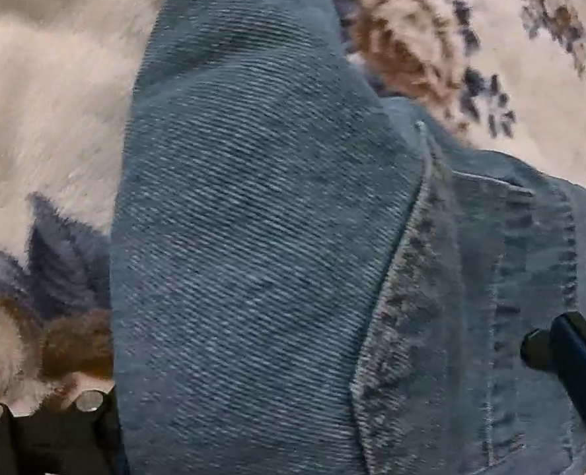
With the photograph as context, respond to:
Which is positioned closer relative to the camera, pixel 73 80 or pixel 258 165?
pixel 258 165

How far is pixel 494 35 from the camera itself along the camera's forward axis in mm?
256

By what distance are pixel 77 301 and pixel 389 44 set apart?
0.194m

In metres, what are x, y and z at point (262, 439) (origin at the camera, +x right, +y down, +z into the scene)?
(-0.007, 0.037, 0.067)

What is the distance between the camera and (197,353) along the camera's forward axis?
0.228 feet

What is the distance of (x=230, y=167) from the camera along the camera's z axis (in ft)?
0.248

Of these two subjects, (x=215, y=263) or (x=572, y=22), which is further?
(x=572, y=22)

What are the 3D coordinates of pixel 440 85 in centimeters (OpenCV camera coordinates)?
(8.8, -9.3, 22.0)

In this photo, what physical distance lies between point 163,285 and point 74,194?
0.073 meters

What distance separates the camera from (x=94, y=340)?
118 mm

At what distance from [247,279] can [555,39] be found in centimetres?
42.1

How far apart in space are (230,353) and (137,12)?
131 millimetres

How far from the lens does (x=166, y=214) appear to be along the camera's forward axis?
0.076 m

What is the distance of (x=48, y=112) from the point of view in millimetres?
117

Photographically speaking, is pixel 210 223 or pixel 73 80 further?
pixel 73 80

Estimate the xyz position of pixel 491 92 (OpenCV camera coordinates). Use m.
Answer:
(0.141, -0.105, 0.251)

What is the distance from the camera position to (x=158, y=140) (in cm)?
8.0

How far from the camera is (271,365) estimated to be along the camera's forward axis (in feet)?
0.228

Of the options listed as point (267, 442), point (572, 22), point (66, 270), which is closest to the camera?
point (267, 442)

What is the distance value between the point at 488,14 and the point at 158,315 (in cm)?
31.5

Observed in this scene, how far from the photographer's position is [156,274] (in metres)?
0.074

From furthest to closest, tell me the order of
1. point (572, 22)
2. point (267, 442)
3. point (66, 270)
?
point (572, 22) > point (66, 270) > point (267, 442)

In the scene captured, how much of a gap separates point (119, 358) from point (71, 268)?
54 mm
